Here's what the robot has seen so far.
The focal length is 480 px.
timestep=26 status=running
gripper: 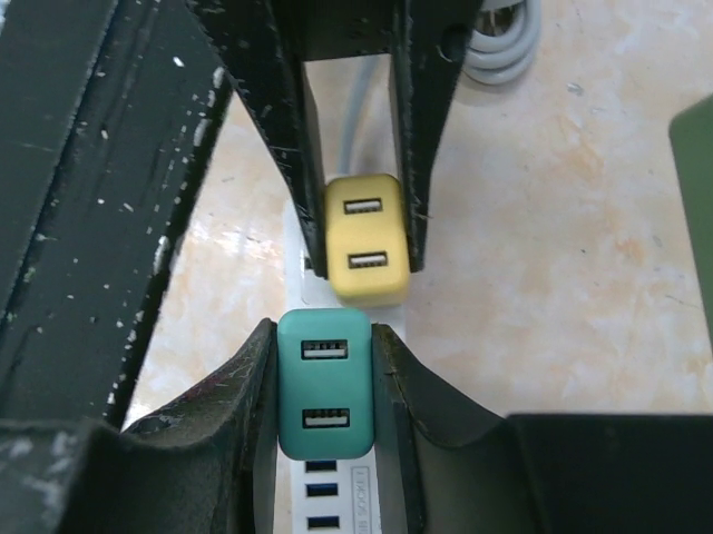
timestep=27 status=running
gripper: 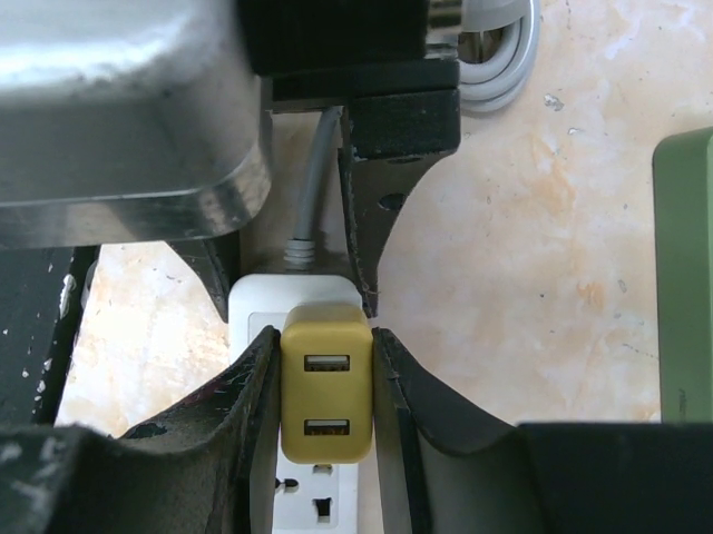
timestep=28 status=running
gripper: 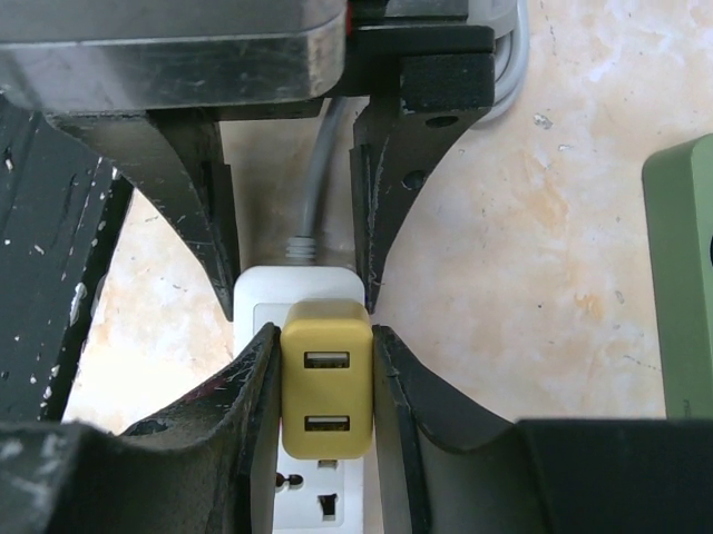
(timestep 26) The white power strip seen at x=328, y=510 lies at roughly 20.5 cm from the camera.
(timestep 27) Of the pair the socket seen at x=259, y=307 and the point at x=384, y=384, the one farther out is the socket seen at x=259, y=307.
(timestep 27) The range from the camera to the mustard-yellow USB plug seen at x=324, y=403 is 12.9 cm.
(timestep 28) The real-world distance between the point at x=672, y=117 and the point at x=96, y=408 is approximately 28.7 cm.
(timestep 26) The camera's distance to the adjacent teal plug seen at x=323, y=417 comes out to 12.6 cm.
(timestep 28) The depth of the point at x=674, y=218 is 20.0 cm.
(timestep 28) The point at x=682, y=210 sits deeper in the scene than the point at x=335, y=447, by 6.5 cm.
